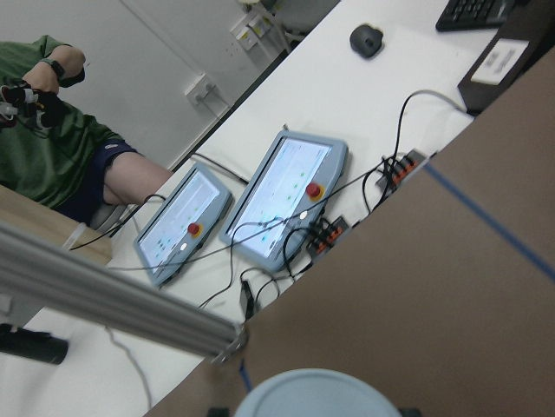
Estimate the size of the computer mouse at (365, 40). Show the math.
Physical span ≈ 6.7 cm
Edge pixels: (359, 54), (372, 27)
Apparent span = √((372 − 359)² + (54 − 27)²) = 30 px
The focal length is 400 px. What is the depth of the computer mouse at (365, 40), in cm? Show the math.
Depth = focal length × physical span ÷ apparent span = 400 × 6.7 ÷ 30 = 89.3 cm
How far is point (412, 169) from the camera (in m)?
0.684
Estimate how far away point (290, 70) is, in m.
1.106
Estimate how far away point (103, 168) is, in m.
1.354
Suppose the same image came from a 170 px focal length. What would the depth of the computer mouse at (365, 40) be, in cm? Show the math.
Depth = focal length × physical span ÷ apparent span = 170 × 6.7 ÷ 30 = 38.0 cm
